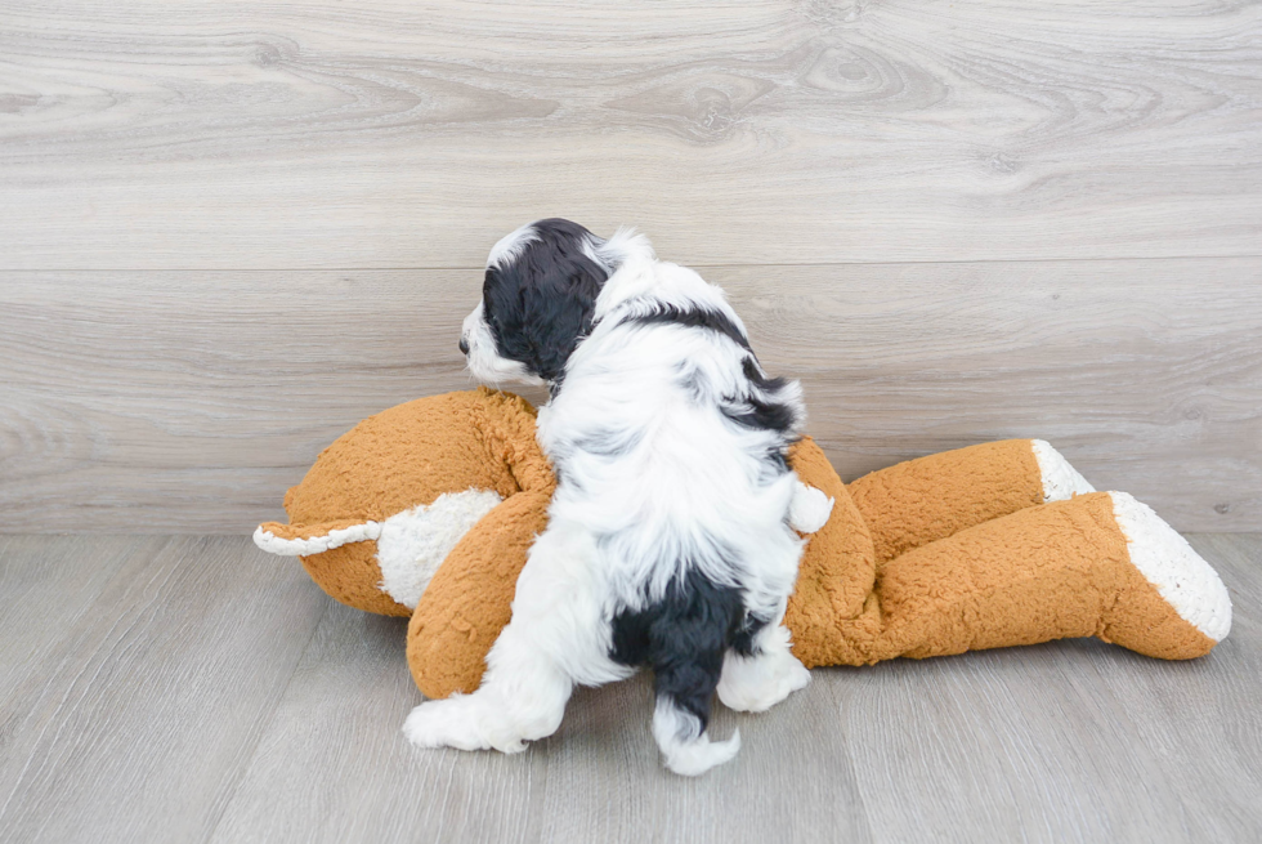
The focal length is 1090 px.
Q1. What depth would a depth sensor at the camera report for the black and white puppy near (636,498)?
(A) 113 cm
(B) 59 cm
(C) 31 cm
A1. B

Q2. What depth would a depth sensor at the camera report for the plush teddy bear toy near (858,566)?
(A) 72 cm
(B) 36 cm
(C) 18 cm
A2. A

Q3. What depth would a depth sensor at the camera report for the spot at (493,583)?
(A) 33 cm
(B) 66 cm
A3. B

